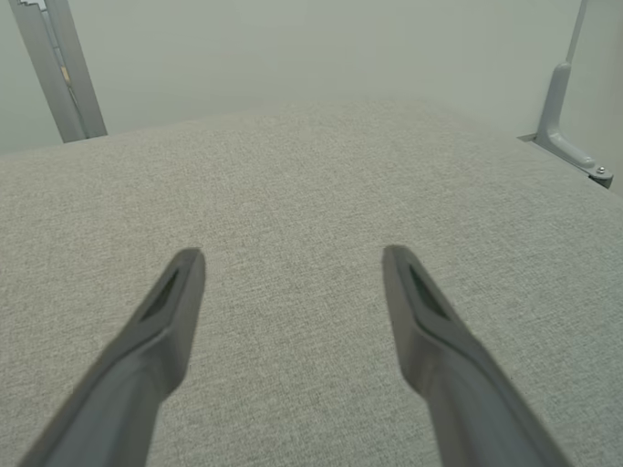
depth reading for the grey post at pixel column 40, row 26: 62.6 cm
lens-to-point column 358, row 461 distance: 19.6 cm
point column 533, row 74 to the grey post at pixel column 40, row 26 dist: 96.9 cm
farther item, point column 347, row 77 vs point column 562, row 384: point column 347, row 77
dist point column 347, row 77 to point column 577, row 304: 68.3 cm
depth reading for point column 577, row 304: 26.5 cm
